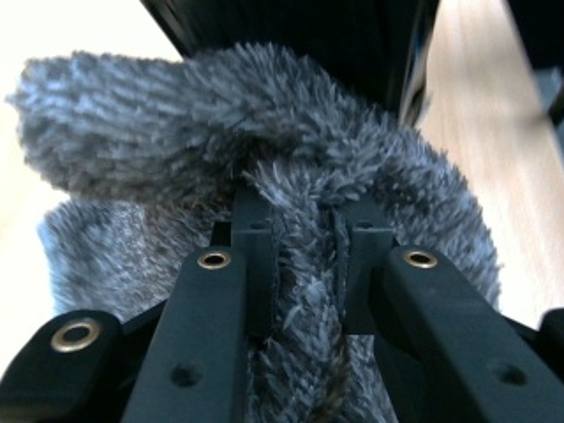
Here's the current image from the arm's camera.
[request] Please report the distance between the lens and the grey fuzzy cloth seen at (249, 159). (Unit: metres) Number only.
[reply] 0.100
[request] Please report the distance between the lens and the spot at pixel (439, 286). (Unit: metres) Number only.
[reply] 0.069
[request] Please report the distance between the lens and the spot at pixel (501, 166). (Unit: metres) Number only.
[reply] 0.211
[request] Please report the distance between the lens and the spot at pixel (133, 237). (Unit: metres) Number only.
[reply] 0.149
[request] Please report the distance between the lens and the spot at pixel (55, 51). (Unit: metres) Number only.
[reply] 0.266
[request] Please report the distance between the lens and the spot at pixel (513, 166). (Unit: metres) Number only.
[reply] 0.212
